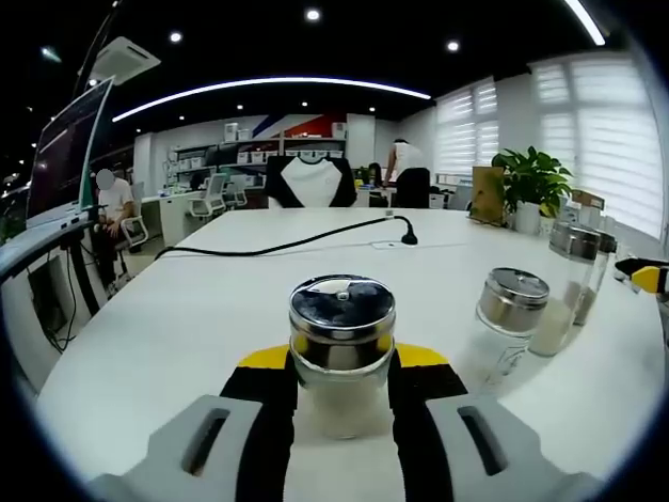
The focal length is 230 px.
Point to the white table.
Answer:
(157,335)

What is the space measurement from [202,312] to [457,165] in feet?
12.95

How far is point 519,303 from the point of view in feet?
0.27

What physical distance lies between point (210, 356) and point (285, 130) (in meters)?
5.32

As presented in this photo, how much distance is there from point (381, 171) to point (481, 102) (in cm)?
200.2

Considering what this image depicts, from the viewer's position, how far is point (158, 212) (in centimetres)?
249.9

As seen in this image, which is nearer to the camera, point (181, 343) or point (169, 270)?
point (181, 343)

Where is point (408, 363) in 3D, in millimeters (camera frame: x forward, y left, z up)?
(82, -30, -47)

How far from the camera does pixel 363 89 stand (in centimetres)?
372.9

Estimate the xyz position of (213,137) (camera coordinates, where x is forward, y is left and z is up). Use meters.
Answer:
(4.315, 2.925, 2.690)

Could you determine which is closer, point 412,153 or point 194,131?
point 412,153

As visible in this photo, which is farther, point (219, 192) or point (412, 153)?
point (219, 192)

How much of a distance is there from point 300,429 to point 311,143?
5136mm

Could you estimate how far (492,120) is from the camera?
82.99 inches

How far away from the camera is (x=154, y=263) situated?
32.9 cm

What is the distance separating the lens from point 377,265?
353mm

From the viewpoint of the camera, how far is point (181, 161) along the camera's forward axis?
421.5 centimetres

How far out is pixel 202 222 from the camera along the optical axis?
110.08 inches

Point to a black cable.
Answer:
(284, 246)
